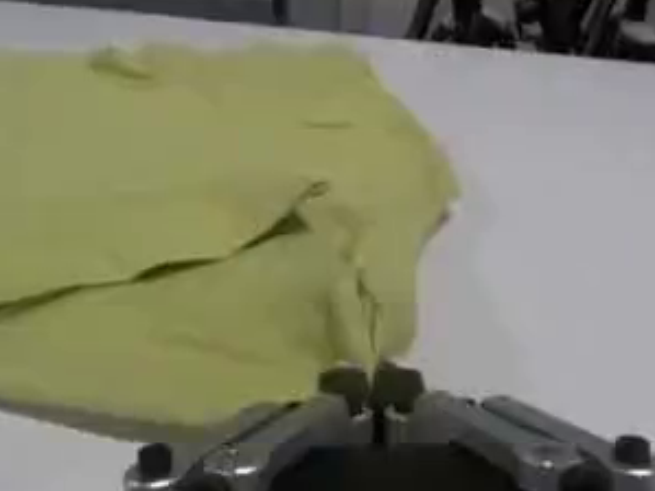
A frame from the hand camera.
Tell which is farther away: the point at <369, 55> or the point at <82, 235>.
point at <369, 55>
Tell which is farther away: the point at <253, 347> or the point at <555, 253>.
point at <555, 253>
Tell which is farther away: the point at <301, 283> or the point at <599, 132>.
point at <599, 132>
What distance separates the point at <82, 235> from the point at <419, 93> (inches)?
10.4
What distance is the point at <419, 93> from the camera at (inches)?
19.4
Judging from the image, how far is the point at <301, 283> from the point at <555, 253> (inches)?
4.8
